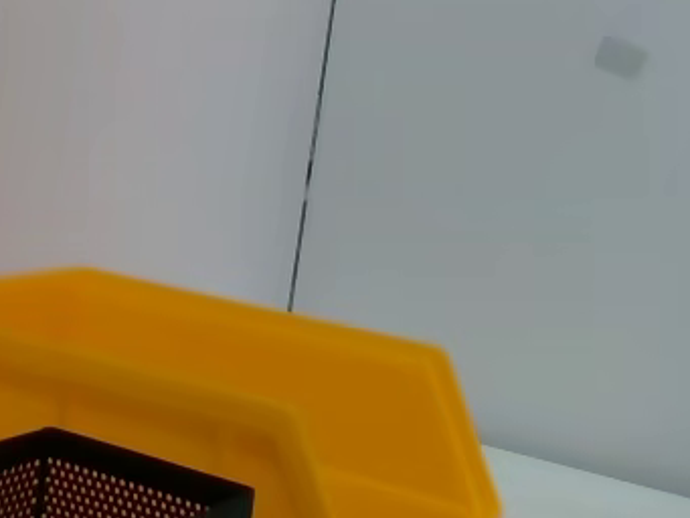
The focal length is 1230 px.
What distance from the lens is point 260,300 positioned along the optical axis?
0.833 m

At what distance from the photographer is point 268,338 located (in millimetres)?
511

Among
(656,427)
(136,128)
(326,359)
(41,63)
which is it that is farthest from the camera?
(656,427)

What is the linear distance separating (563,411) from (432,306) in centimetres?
11.1

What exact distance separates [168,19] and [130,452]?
38.2 centimetres

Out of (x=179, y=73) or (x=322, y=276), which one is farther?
(x=322, y=276)

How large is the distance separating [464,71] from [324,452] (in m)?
0.380

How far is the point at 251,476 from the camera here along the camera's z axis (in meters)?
0.378

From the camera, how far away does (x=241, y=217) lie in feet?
2.583

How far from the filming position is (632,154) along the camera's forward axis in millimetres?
775

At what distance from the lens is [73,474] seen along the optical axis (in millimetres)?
348

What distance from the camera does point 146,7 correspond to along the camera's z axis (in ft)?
2.136

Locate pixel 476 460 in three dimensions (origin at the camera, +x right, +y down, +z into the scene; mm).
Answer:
(52, 80, 487)

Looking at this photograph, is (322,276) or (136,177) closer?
(136,177)

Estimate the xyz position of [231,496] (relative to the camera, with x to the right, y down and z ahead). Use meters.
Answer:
(-0.030, 0.062, 0.321)

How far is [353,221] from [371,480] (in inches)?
14.66

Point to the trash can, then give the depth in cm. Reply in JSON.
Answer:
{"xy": [197, 480], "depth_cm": 32.8}

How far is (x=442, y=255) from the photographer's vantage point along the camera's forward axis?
0.826 meters
